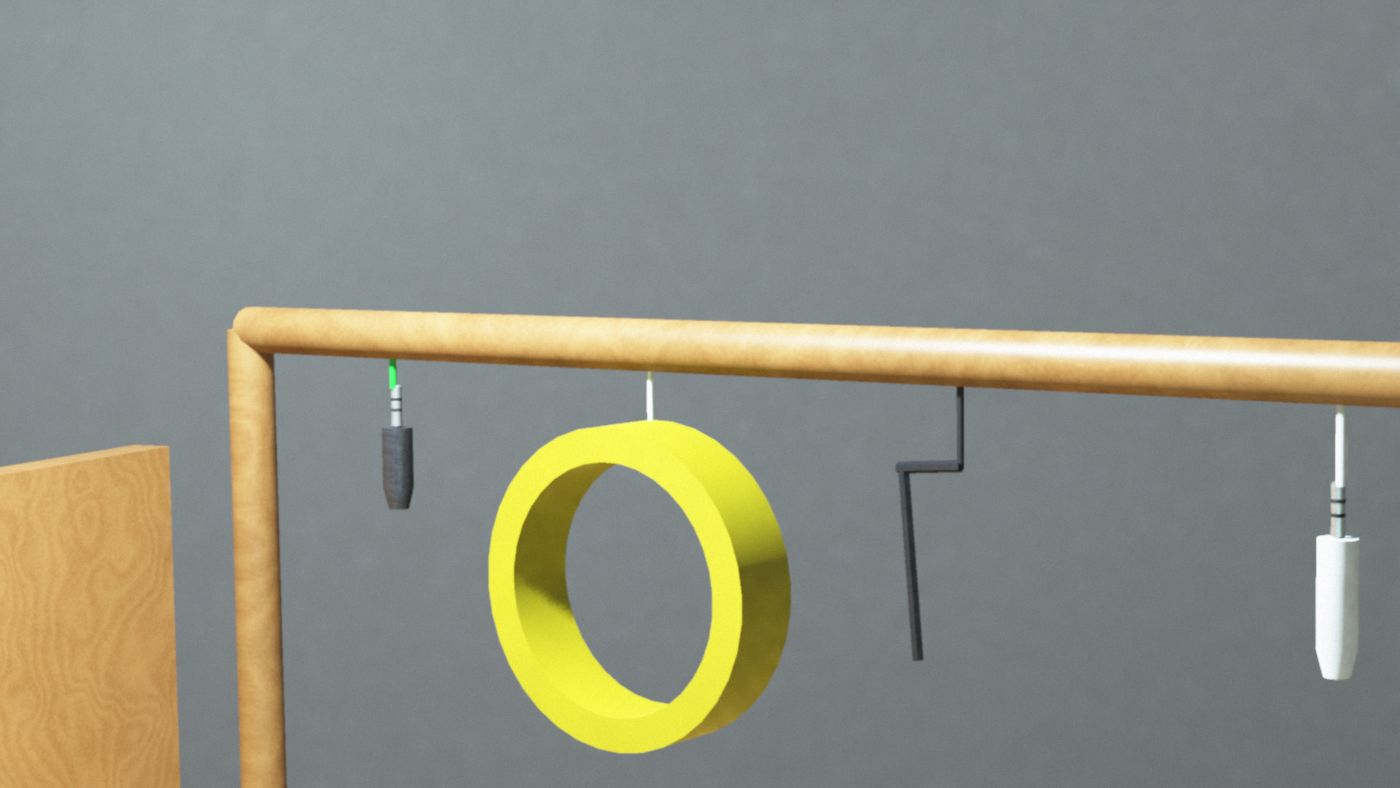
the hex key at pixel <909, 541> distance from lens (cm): 67.8
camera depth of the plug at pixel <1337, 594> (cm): 59.7
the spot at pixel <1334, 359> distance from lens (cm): 58.9
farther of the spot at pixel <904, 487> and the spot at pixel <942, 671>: spot at pixel <942, 671>
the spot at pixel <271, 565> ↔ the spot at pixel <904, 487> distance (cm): 26.9
